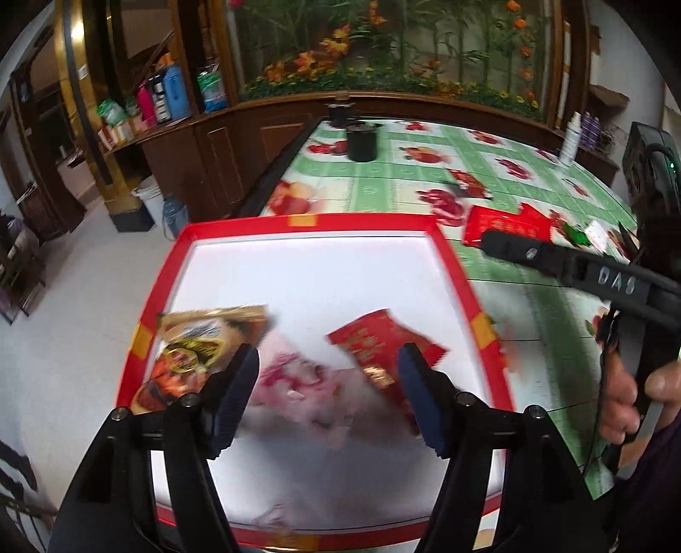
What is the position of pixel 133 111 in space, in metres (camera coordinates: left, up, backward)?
(1.339, 1.152, -1.143)

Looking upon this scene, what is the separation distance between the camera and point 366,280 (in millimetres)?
224

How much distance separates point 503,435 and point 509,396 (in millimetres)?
97

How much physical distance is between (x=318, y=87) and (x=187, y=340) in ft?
4.423

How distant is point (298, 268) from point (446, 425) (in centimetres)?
18.9

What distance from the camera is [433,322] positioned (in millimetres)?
192

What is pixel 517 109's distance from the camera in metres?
0.918

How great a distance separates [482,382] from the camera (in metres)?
0.152

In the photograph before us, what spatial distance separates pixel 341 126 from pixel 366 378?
587 millimetres

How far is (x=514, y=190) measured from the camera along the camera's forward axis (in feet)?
1.121

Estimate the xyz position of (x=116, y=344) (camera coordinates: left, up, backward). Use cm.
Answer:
(112.4, -35.3, -102.8)

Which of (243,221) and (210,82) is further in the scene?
(210,82)

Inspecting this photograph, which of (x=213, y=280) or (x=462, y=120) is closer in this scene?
(x=213, y=280)

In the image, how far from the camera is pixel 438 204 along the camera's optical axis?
31.2 cm

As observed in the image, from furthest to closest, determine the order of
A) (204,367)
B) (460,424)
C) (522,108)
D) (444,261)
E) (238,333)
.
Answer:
1. (522,108)
2. (444,261)
3. (238,333)
4. (204,367)
5. (460,424)

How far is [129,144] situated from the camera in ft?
3.603

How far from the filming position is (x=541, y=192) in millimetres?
343
